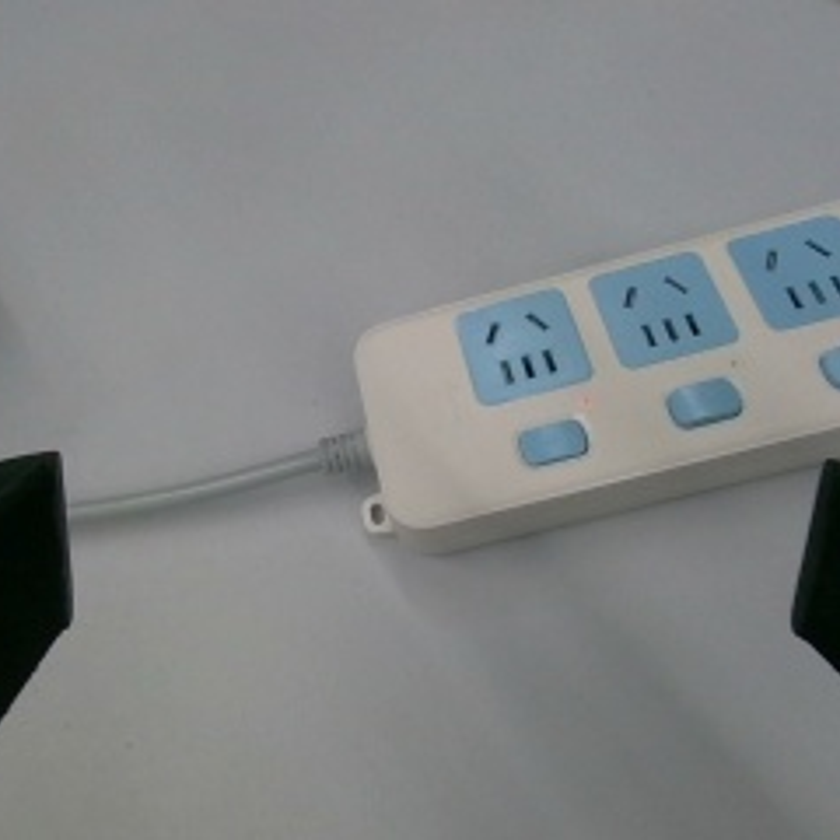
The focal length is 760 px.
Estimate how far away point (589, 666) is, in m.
0.211
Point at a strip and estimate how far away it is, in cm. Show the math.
Location: (670, 376)
Endpoints: (497, 291), (555, 525)
Size in pixels = √((555 - 497)² + (525 - 291)²) = 241 px
True size ≈ 7.4 cm
Depth = focal length · true size / size in pixels = 760 · 7.4 / 241 = 23.3 cm
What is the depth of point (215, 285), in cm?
30.1
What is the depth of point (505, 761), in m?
0.206
